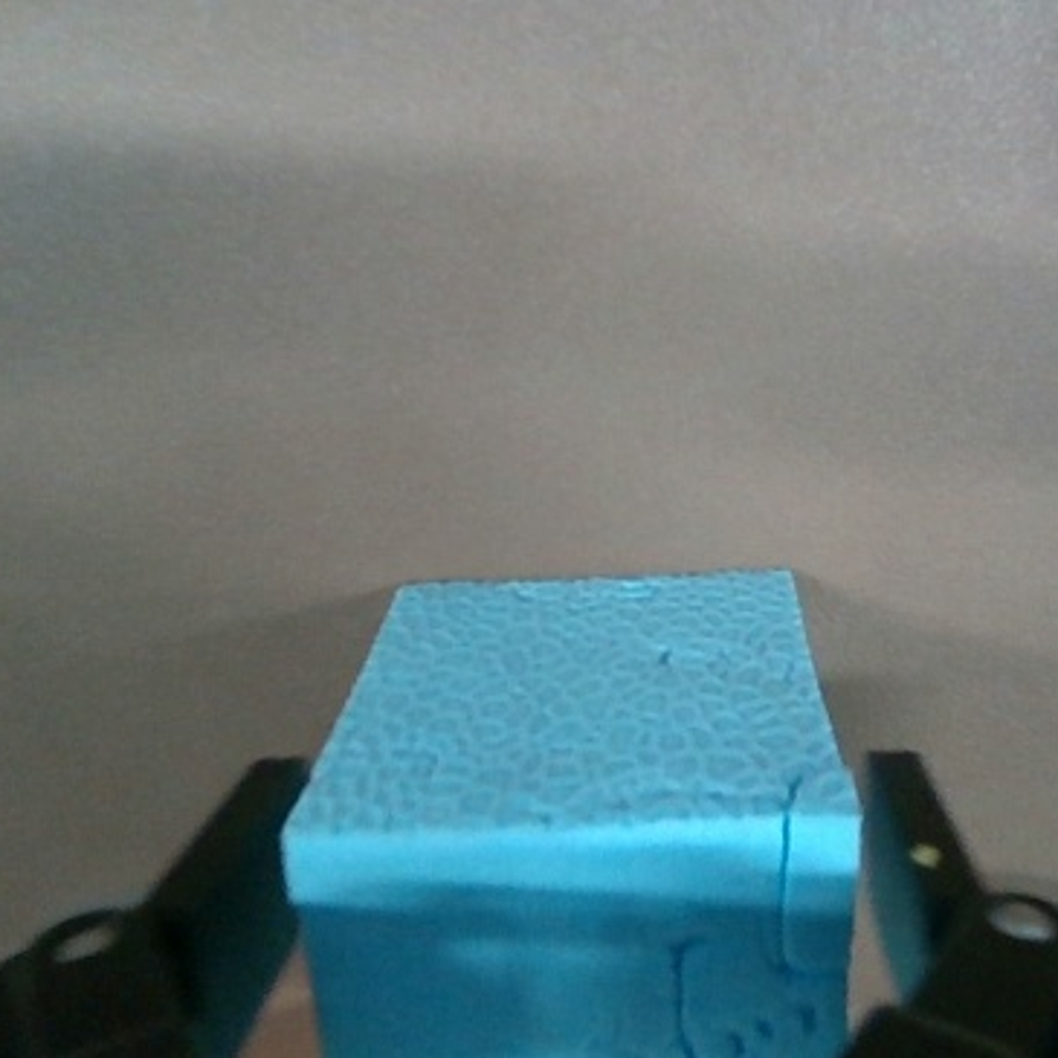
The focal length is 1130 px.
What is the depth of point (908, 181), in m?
0.156
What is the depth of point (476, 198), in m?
0.156
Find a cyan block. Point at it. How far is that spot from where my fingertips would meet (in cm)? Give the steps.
Where the fingertips would meet: pixel (590, 784), depth ≈ 16.4 cm
Cyan block: pixel (572, 836), depth ≈ 11.1 cm
Ahead = object depth − fingertip depth = 11.1 − 16.4 = -5.3 cm
Right of the fingertips ≈ 0.2 cm
Down from the fingertips ≈ -1.4 cm
Total distance = √(ahead² + right² + down²) = √((-5.3)² + 0.2² + (-1.4)²) = 5.5 cm
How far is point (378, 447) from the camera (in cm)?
16.4
